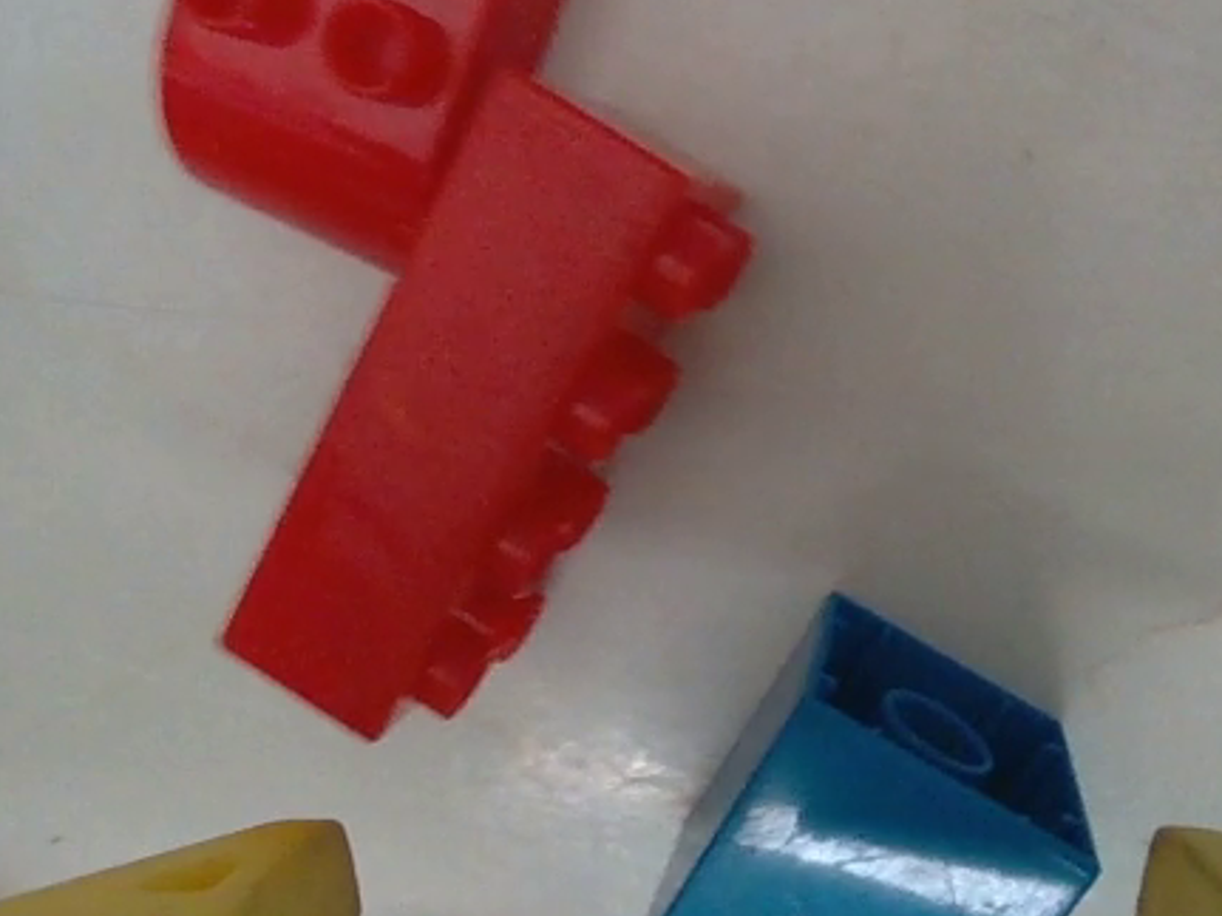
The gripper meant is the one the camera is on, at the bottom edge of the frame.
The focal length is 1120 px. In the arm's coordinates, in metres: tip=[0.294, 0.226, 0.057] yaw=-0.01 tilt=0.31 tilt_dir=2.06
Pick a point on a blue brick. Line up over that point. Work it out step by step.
Blue brick: pixel (869, 894)
Spot straight below the gripper: (766, 823)
Offset right in the image ≈ 0.009 m
Offset up in the image ≈ -0.007 m
Image right, in the arm's axes = (cos(yaw), sin(yaw)) = (cos(-0.01), sin(-0.01)) = (1.000, -0.010)
Image up, in the arm's axes = (-sin(yaw), cos(yaw)) = (0.010, 1.000)
Move = offset right × image right + offset up × image up = 0.009 × (1.000, -0.010) + (-0.007) × (0.010, 1.000) = (0.009, -0.007) m
Target = tip + move = (0.294, 0.226) + (0.009, -0.007) = (0.303, 0.219) m
Length of the move = √(0.009² + (-0.007)²) = 0.011 m
Lined up to begin with (within 0.02 m)? 0.011 < 0.02, so yes
